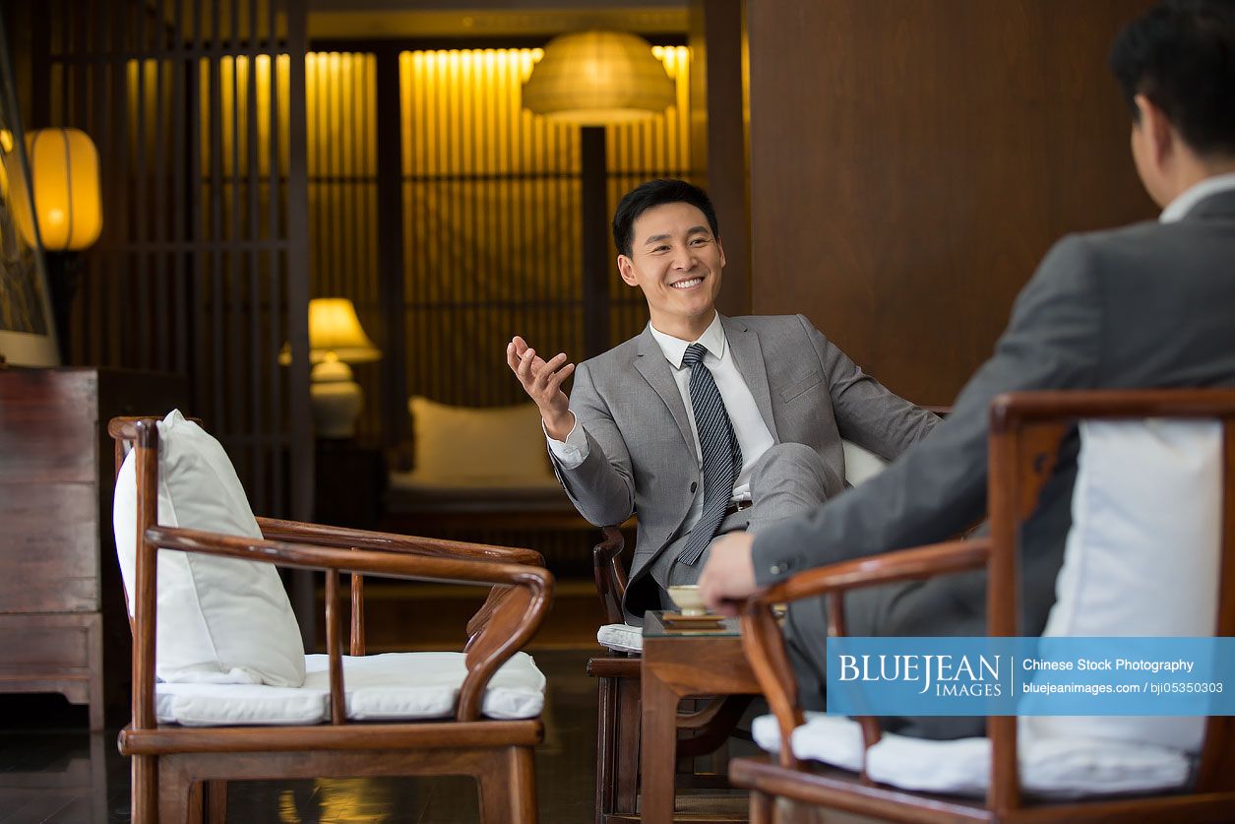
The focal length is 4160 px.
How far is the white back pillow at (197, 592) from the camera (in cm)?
581.3
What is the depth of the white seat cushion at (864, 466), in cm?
686.9
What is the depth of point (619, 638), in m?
6.39
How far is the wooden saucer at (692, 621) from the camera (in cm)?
581.2
